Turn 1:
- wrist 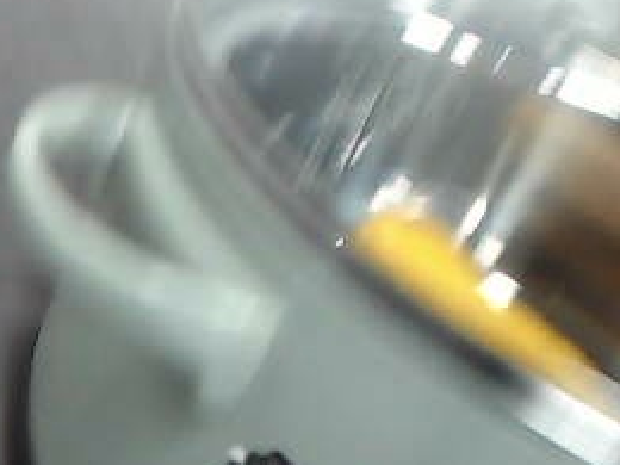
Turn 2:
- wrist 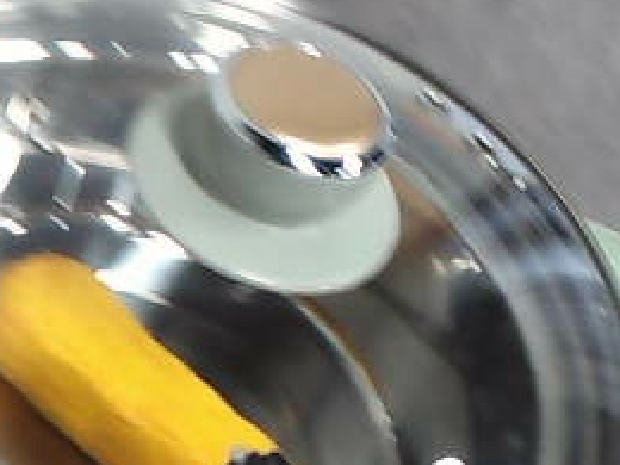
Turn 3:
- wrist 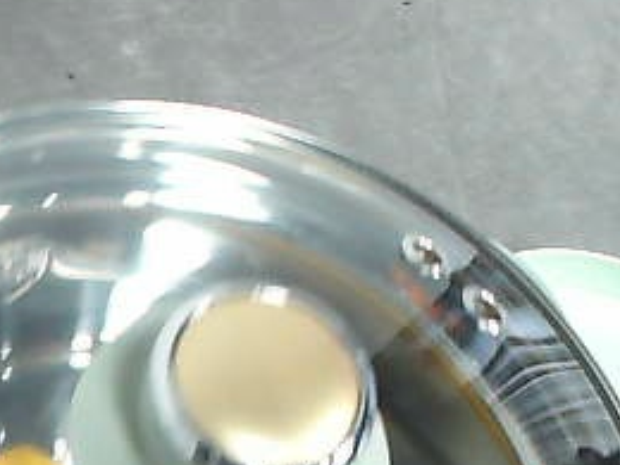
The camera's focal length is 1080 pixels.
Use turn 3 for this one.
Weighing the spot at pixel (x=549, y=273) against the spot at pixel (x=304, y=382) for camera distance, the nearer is the spot at pixel (x=304, y=382).
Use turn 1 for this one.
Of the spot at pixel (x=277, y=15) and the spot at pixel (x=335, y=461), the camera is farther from the spot at pixel (x=277, y=15).
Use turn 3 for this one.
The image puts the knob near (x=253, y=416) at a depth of 20.4 cm.
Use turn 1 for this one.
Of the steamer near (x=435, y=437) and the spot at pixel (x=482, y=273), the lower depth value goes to the steamer near (x=435, y=437).
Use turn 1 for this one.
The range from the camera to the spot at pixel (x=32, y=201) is 19.5 cm.
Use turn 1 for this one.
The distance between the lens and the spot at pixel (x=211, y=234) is 21.0 cm.
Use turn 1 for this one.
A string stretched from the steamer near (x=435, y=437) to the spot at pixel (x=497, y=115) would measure 22.0 cm.
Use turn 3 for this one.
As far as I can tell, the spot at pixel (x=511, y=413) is 31.2 cm from the camera.
